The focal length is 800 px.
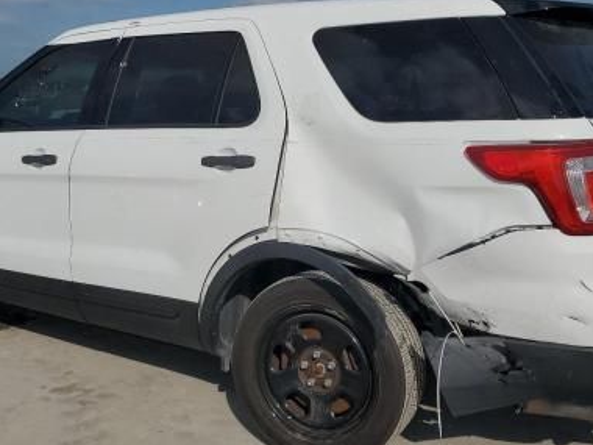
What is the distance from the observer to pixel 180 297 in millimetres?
3682

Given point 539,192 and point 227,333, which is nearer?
point 539,192

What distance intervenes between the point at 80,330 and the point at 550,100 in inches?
137

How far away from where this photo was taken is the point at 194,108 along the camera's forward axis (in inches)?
145

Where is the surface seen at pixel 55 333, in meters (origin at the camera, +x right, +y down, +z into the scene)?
(-1.55, 0.71, 5.12)

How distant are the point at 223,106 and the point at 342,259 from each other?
3.00 feet

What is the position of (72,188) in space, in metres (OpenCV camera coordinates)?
(-1.14, -0.17, 4.06)

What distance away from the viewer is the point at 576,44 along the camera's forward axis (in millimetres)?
3166

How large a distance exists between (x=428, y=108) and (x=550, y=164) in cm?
54

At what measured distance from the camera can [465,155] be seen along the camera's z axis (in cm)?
289

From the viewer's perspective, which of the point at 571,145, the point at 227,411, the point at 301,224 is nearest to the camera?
the point at 571,145

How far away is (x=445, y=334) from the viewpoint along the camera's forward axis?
9.97 ft

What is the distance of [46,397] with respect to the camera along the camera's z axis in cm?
405

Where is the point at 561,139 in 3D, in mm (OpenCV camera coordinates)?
(914, -286, 2753)

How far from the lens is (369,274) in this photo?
10.7 feet

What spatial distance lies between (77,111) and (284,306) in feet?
5.57

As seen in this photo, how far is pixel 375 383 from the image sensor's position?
10.2ft

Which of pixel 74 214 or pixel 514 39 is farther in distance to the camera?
pixel 74 214

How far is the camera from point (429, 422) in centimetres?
378

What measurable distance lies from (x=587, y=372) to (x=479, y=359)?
1.21ft

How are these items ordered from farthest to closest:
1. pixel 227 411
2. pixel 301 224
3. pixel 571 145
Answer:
pixel 227 411 → pixel 301 224 → pixel 571 145

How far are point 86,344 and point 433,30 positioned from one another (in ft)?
9.68

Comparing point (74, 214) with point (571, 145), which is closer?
point (571, 145)
